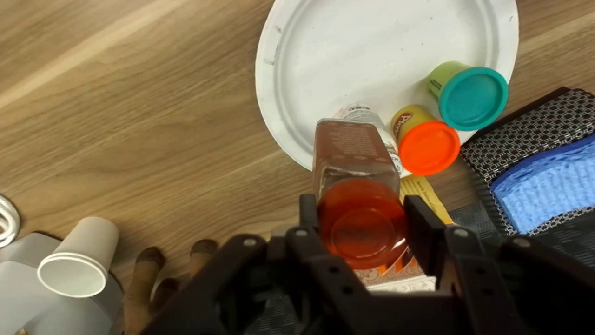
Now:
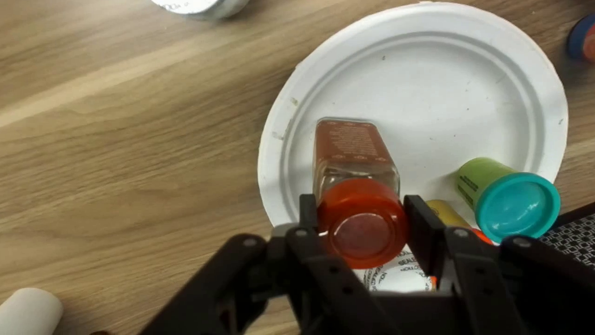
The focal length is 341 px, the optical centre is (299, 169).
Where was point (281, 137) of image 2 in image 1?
[272, 63]
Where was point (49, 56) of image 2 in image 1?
[71, 16]
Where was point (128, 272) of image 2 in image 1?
[165, 196]
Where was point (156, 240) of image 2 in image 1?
[184, 166]
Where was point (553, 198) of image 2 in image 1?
[502, 86]
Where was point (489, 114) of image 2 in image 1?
[451, 20]
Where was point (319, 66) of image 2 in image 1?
out of view
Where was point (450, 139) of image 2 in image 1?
[418, 48]
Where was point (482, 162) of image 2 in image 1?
[448, 64]
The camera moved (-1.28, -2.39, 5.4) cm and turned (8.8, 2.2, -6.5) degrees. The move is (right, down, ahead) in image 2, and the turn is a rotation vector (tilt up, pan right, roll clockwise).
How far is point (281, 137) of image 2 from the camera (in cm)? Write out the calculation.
In image 1: (272, 63)
Lens distortion: small
With the camera's turn undone = (272, 63) rotated by (-8.8, -2.2, 6.5) degrees = (269, 115)
Parallax in y = 115 - 137 = -22 px
Pixels from centre = 115 - 169 = -54 px
Depth = (focal length * move down - pixels from centre * move ahead) / parallax = (341 * (-2.39) - (-54) * 5.4) / (-22) = (-814.99 - (-291.6)) / (-22) = -523.39 / (-22) = 23.8 cm
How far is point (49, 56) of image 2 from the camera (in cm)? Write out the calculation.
In image 1: (71, 16)
Lens distortion: small
With the camera's turn undone = (71, 16) rotated by (-8.8, -2.2, 6.5) degrees = (82, 48)
Parallax in x = 82 - 49 = 33 px
Pixels from centre = 82 - 299 = -217 px
Depth = (focal length * move right - pixels from centre * move ahead) / parallax = (341 * (-1.28) - (-217) * 5.4) / 33 = (-436.48 - (-1171.8)) / 33 = 735.32 / 33 = 22.3 cm
